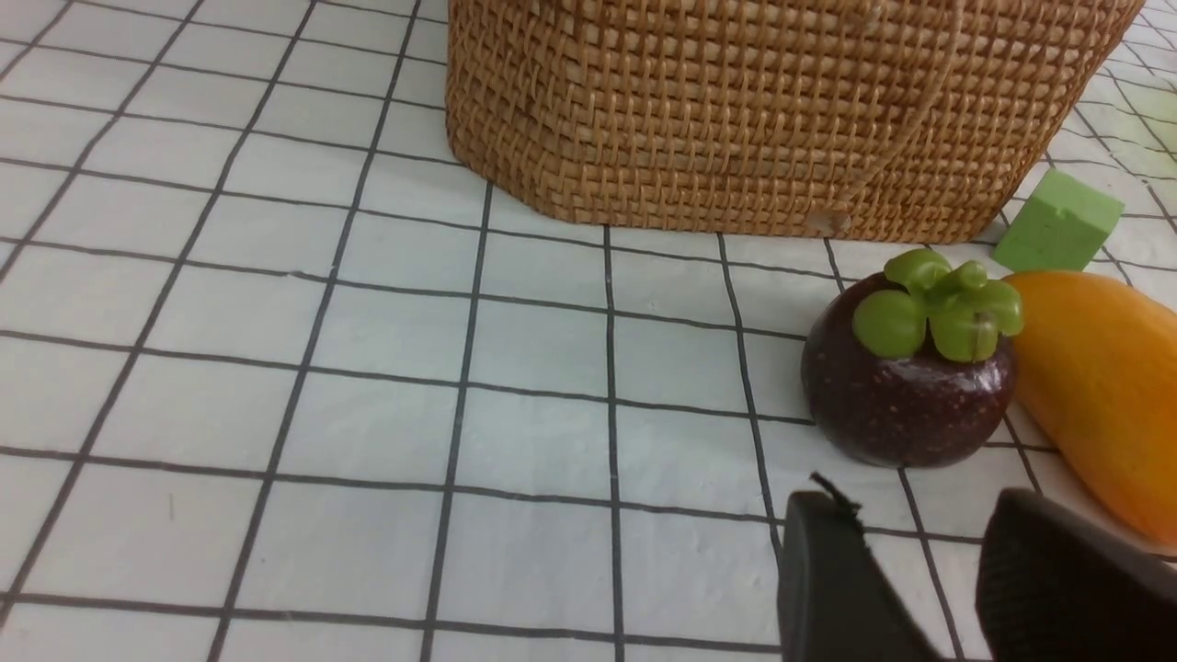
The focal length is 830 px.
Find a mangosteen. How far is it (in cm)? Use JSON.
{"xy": [908, 364], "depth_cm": 25.2}
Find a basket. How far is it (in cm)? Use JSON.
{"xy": [815, 118], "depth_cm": 31.3}
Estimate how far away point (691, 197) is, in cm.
33.2
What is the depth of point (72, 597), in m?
0.20
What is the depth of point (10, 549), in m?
0.20
